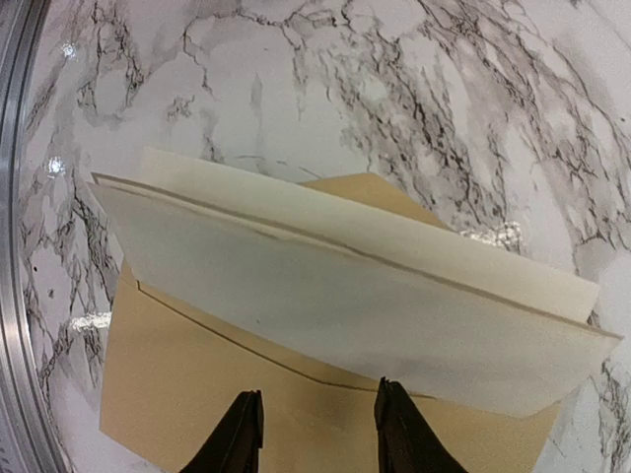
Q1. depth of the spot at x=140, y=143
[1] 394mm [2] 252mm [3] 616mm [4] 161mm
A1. [4]

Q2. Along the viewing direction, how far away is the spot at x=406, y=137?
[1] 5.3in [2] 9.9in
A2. [1]

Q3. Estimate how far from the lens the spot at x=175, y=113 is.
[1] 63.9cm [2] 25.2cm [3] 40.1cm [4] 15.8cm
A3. [4]

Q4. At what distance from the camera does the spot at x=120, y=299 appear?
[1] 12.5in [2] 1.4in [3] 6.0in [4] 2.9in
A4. [3]

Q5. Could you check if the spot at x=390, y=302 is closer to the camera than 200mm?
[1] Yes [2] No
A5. [1]

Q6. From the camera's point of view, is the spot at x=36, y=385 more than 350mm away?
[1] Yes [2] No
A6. [2]

